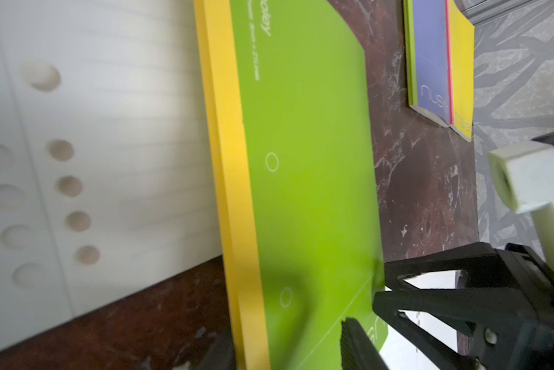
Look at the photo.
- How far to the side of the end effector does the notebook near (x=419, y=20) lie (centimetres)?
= 14.4 to the right
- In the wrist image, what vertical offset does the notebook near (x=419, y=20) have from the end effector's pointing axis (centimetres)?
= 12.3 up
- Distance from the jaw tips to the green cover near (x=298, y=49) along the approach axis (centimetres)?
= 6.6
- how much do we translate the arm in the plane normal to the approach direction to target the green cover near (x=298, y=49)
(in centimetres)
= 0.3 to the right, 9.1 up
